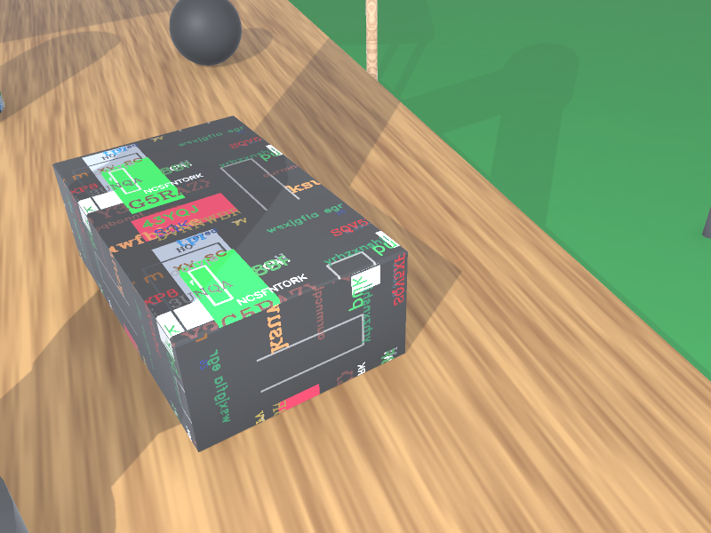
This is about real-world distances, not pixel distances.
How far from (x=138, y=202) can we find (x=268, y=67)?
0.324 meters

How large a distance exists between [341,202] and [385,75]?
7.205ft

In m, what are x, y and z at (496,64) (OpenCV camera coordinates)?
(0.490, -0.703, 2.489)

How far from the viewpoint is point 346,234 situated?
0.296 m

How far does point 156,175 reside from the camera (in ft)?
1.119

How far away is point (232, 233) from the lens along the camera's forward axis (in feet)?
0.980

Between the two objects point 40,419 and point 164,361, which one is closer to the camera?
point 164,361

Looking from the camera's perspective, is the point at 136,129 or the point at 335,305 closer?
the point at 335,305

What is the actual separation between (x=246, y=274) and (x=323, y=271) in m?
0.029

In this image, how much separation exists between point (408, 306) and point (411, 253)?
4.5 centimetres

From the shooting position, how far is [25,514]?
256mm

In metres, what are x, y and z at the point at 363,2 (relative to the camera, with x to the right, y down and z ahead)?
(0.033, -1.158, 3.133)

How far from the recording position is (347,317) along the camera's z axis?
286 millimetres

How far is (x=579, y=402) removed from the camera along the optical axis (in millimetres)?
294

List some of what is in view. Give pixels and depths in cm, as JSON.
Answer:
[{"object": "box", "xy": [234, 273], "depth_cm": 27.6}]

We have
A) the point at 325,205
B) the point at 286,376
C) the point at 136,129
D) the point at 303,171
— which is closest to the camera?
the point at 286,376

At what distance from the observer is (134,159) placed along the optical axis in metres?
0.355

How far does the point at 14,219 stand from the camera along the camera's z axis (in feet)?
1.375
